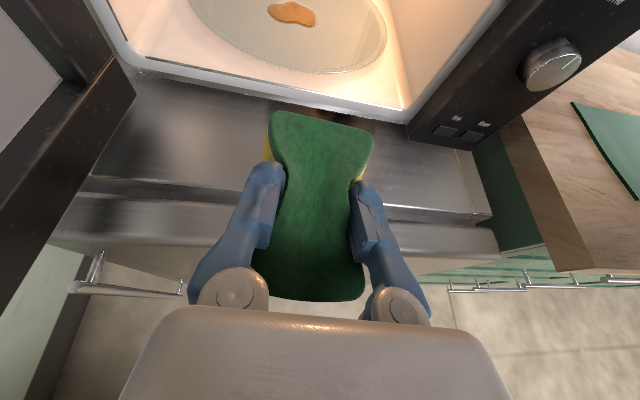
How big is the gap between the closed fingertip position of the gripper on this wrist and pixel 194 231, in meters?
0.17

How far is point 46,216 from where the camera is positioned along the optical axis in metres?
0.18

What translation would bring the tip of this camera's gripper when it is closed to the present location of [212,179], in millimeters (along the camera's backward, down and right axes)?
(-135, -18, -119)

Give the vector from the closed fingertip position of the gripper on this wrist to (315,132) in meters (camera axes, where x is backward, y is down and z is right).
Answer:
(-0.006, -0.033, 0.000)

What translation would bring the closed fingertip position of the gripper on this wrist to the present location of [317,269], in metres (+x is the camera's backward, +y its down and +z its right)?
(0.016, 0.038, 0.001)

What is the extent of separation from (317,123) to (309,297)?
0.303ft

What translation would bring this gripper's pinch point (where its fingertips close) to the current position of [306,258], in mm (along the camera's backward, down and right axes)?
(15, 33, -4)

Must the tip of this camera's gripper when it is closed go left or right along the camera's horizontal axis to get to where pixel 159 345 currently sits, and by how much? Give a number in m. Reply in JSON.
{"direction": "left", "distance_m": 0.024}

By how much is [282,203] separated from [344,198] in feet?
0.10

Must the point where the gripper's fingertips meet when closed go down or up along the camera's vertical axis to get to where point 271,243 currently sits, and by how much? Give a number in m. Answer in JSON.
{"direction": "down", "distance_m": 0.025}

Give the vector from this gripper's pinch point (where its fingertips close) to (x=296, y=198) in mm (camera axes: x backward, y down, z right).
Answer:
(11, 5, -9)

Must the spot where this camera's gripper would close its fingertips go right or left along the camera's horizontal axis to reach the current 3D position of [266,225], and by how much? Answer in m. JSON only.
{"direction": "left", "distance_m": 0.017}

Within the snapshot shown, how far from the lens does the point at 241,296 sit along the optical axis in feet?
0.20

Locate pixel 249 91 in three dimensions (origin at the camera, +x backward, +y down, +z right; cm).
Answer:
(-29.3, -13.9, -9.1)

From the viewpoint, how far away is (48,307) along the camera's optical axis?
67.8 centimetres

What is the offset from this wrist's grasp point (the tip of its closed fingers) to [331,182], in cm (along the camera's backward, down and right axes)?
(0.4, -0.4, 0.9)

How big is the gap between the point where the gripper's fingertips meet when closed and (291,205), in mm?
19

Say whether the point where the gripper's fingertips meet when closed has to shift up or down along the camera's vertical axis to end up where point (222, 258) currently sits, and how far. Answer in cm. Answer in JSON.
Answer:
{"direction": "down", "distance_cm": 2.4}

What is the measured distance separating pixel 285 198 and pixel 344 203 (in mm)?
29

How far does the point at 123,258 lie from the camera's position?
0.953 ft
